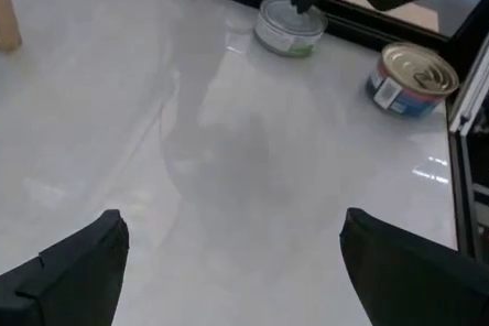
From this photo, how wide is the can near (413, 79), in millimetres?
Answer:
76
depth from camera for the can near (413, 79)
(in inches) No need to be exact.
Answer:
15
